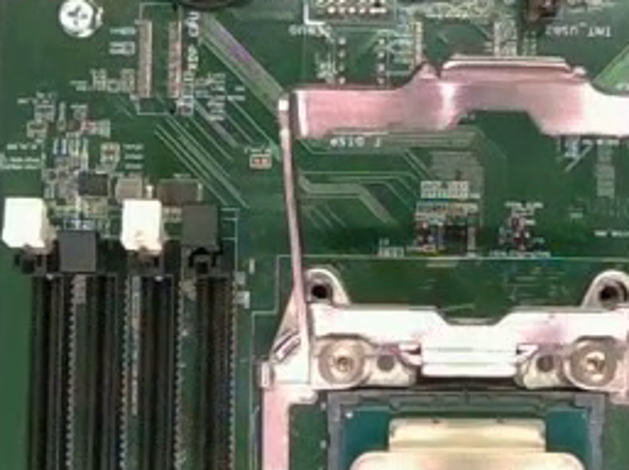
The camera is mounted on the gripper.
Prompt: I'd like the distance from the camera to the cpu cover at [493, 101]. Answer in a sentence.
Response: The distance from the camera to the cpu cover at [493, 101] comes out to 12.8cm.

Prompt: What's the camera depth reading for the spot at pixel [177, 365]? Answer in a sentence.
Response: From the lens, the spot at pixel [177, 365] is about 18.5cm away.

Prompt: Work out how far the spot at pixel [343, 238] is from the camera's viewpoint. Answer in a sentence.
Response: As far as I can tell, the spot at pixel [343, 238] is 18.4cm from the camera.

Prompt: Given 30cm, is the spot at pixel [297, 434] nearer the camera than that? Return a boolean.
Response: true

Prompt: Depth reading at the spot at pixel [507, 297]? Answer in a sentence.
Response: The camera sees the spot at pixel [507, 297] at a depth of 18.2cm.

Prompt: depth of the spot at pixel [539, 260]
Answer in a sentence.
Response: The image puts the spot at pixel [539, 260] at a depth of 18.1cm.

